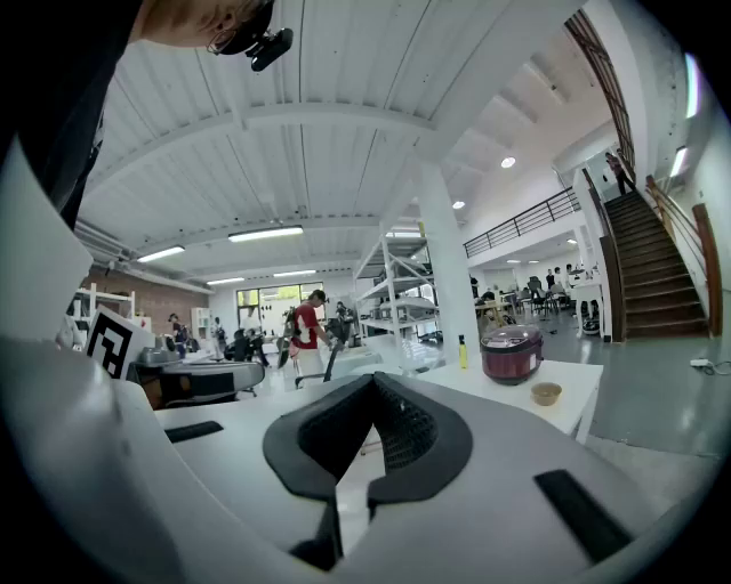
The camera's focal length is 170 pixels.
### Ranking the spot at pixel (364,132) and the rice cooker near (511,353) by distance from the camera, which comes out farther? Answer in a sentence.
My answer is the spot at pixel (364,132).

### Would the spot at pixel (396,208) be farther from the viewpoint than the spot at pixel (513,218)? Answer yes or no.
no

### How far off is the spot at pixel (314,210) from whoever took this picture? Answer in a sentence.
I'd estimate 8.3 ft.

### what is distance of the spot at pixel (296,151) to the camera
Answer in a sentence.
Its depth is about 4.6 ft.

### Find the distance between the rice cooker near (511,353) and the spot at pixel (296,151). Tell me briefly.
About 7.7 ft apart.

